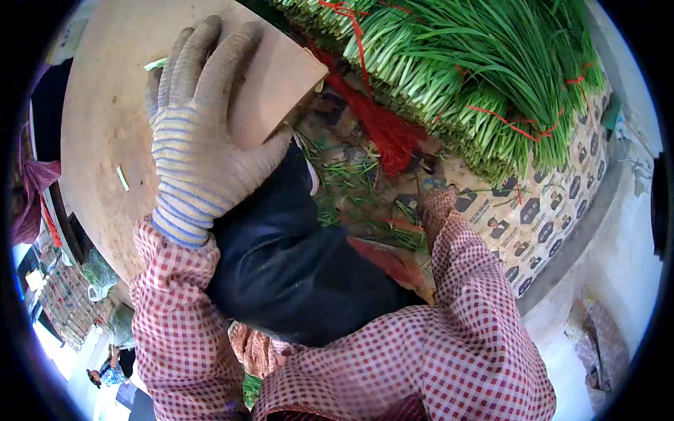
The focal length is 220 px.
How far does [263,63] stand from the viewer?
12.4cm

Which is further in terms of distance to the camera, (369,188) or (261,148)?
(369,188)

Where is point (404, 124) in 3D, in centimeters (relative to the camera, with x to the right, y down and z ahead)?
(16.5, -20.5, 49.7)

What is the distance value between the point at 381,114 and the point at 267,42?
1.358 ft

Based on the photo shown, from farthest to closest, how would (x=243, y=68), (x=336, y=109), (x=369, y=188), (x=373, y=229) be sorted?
1. (x=373, y=229)
2. (x=369, y=188)
3. (x=336, y=109)
4. (x=243, y=68)

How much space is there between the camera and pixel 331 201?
63.5cm

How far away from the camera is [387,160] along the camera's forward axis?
553mm

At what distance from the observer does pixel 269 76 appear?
0.422ft

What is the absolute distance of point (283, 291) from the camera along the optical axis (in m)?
0.187

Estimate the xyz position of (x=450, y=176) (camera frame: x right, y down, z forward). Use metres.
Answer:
(0.331, -0.087, 0.578)

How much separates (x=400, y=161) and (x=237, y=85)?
481 millimetres

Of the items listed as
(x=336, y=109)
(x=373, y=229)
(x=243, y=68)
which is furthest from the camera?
(x=373, y=229)

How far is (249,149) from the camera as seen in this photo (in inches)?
6.02

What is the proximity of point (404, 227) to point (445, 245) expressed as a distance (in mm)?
316

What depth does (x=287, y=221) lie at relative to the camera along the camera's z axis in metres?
0.234

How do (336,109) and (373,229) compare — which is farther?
(373,229)

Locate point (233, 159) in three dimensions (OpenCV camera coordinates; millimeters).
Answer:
(-73, -32, 134)

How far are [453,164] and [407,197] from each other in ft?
0.583

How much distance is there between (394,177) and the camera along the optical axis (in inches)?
22.75

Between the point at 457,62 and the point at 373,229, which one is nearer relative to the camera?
the point at 457,62

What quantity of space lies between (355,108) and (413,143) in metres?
0.174

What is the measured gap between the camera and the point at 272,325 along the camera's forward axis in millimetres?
189

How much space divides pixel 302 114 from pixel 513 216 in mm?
829
